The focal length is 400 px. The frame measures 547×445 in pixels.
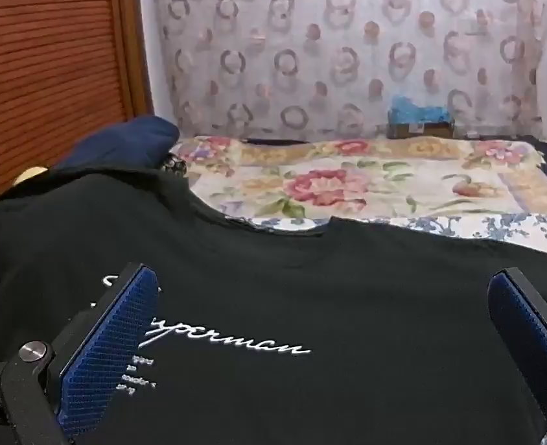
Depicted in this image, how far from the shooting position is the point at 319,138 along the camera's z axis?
2.285 meters

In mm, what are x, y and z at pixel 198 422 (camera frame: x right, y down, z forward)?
(-56, 143, 256)

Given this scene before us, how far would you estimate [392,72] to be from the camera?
199.1 centimetres

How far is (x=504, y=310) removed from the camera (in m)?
0.093

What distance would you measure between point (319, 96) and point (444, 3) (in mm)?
879

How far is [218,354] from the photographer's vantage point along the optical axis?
315 millimetres

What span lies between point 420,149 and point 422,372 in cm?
127.8

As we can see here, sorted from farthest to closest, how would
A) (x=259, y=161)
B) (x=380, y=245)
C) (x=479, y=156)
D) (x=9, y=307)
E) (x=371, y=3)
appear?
(x=371, y=3), (x=259, y=161), (x=479, y=156), (x=380, y=245), (x=9, y=307)

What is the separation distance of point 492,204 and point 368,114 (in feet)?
4.192

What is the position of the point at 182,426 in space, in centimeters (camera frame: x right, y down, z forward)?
(-6.7, 14.6, 25.3)

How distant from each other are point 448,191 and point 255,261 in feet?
2.884

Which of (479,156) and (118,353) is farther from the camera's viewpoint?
(479,156)

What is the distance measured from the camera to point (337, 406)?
0.254 metres

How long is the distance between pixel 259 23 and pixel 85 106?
1256mm

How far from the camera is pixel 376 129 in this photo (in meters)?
2.166

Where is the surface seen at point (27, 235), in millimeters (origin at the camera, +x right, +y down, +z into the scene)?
(-250, 23, 351)

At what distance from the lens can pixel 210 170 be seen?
4.750 ft

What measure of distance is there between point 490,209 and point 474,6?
1.358 meters

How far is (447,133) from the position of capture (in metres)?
1.801

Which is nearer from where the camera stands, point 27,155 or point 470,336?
point 470,336

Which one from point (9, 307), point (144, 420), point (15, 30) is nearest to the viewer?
point (144, 420)

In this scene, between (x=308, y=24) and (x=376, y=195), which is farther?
(x=308, y=24)

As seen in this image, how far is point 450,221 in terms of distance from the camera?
44.7cm
